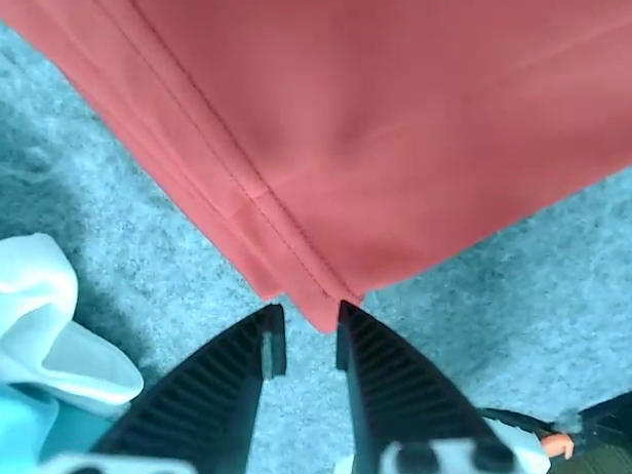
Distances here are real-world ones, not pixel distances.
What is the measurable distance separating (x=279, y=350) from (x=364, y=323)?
2.4cm

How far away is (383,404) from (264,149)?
9.0 centimetres

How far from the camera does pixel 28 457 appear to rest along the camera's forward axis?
13.3 centimetres

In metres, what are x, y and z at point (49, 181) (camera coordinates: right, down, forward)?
(-0.084, -0.018, 0.146)

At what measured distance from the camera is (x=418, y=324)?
0.20m

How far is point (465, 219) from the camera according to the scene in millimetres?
172

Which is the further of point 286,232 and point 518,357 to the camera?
point 518,357

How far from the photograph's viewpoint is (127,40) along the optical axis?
0.13m

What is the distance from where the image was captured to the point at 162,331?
18.6 centimetres

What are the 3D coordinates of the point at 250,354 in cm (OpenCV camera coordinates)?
(-1.5, 2.8, 11.0)

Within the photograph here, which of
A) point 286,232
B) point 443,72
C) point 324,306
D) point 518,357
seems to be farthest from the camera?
point 518,357

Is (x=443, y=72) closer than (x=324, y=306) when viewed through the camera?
Yes

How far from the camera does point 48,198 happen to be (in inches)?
5.88

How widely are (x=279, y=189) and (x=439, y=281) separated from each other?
0.08m

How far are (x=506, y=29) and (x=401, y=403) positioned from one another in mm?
113

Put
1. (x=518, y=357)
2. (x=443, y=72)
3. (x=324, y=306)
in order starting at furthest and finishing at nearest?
(x=518, y=357) > (x=324, y=306) > (x=443, y=72)

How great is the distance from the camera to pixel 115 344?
0.610 feet

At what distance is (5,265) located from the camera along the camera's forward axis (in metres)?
0.12

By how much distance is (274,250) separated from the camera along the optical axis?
6.62 inches

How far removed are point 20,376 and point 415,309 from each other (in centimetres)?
14.4

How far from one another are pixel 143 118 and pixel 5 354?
0.259 ft

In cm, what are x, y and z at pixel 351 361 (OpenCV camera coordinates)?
(0.8, 3.0, 11.0)
